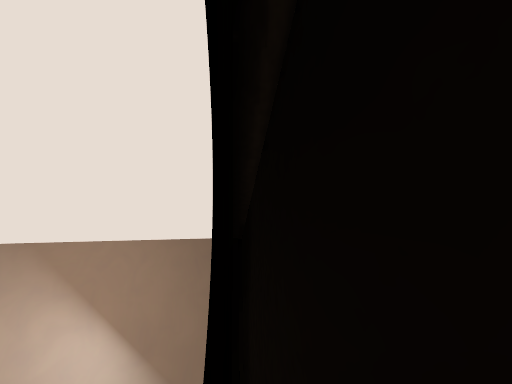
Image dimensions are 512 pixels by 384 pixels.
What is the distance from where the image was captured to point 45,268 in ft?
7.247

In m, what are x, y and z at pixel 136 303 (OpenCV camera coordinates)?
(-1.398, 1.304, 2.168)

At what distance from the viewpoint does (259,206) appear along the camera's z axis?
2.961ft

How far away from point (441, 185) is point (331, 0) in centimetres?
28.1

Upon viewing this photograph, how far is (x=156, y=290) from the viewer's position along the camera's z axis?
224.3cm

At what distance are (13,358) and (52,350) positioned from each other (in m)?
0.337

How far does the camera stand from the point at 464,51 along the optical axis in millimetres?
103

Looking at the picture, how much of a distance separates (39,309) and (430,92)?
3.440 m

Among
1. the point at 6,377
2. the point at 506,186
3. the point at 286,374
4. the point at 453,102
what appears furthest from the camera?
the point at 6,377

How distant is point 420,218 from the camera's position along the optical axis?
0.127 meters

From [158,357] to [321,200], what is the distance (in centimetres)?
272.0

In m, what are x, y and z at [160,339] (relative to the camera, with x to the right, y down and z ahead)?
(-1.060, 1.637, 2.057)

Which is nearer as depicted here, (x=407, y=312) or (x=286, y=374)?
(x=407, y=312)

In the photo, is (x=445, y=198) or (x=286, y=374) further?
(x=286, y=374)

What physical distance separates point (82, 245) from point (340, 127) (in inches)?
127.16

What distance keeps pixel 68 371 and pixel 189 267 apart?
143.0 cm

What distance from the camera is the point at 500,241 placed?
8.9 centimetres

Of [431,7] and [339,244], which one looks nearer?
[431,7]

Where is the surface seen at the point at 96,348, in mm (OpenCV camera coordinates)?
(-1693, 1661, 1966)

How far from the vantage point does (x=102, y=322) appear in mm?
2061

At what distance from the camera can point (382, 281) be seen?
15.9 centimetres

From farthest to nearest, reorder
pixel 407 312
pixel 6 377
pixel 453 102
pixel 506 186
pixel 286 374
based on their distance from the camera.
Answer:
pixel 6 377 → pixel 286 374 → pixel 407 312 → pixel 453 102 → pixel 506 186

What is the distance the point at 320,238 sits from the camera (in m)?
0.273
